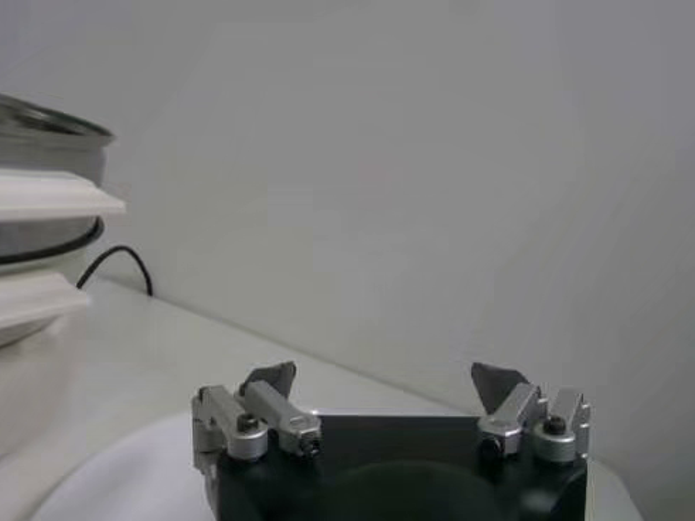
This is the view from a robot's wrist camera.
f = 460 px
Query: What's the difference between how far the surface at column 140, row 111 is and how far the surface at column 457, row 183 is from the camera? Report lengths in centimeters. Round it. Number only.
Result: 11
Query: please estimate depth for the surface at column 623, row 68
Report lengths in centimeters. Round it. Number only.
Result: 44
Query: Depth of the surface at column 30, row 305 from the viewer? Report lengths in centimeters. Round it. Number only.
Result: 25
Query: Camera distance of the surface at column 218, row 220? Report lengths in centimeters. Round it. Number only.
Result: 59
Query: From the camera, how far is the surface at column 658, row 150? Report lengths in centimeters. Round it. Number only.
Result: 44
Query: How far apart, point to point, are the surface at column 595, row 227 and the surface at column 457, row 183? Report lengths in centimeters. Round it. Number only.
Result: 15
